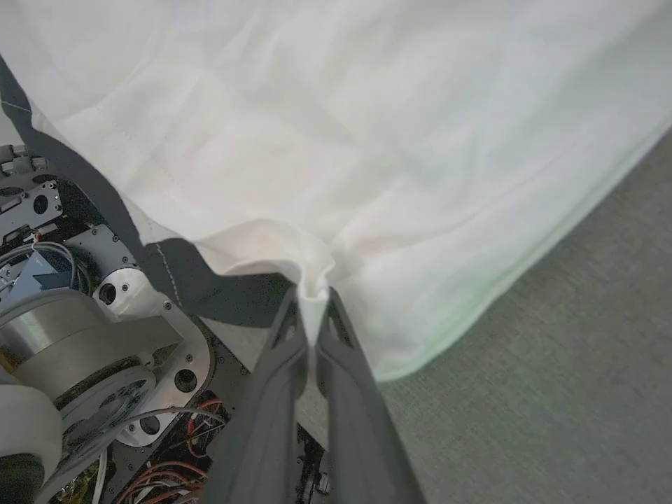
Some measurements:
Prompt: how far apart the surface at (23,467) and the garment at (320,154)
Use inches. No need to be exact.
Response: 10 in

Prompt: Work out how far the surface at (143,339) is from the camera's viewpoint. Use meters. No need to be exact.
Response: 0.37 m

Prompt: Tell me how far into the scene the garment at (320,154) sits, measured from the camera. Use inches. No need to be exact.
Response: 6 in

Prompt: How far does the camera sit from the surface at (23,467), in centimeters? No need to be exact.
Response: 18 cm

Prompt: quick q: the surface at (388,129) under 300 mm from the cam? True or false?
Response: true

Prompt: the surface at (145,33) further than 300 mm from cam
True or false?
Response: false

